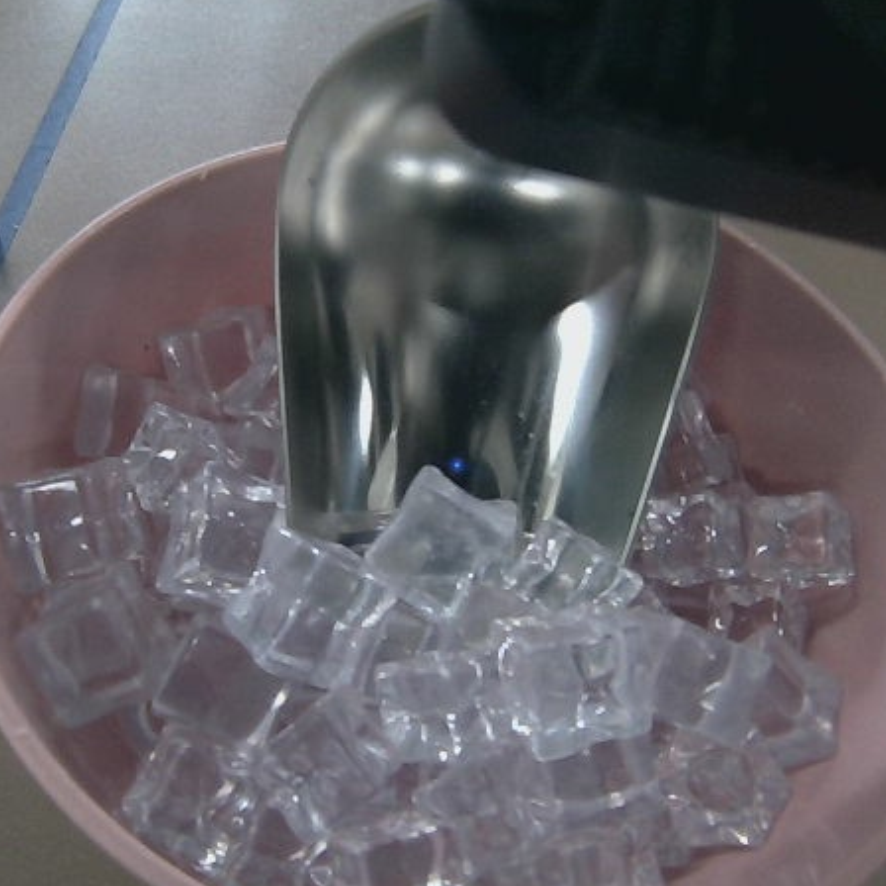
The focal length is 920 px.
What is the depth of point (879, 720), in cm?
17.9
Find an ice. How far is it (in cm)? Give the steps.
Pixel: (72, 523)
Opposite edges: (4, 543), (136, 504)
Span in pixels = sqrt((136 - 4)^2 + (543 - 504)^2) = 138 px
Actual span ≈ 3.0 cm
Distance = focal length * actual span / span in pixels = 920 * 3.0 / 138 = 20.0 cm
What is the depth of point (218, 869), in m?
0.165
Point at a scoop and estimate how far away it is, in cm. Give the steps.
Pixel: (442, 349)
Opposite edges: (277, 270), (707, 288)
Span in pixels = sqrt((707 - 277)^2 + (288 - 270)^2) = 430 px
Actual span ≈ 9.5 cm
Distance = focal length * actual span / span in pixels = 920 * 9.5 / 430 = 20.3 cm
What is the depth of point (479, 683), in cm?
18.8
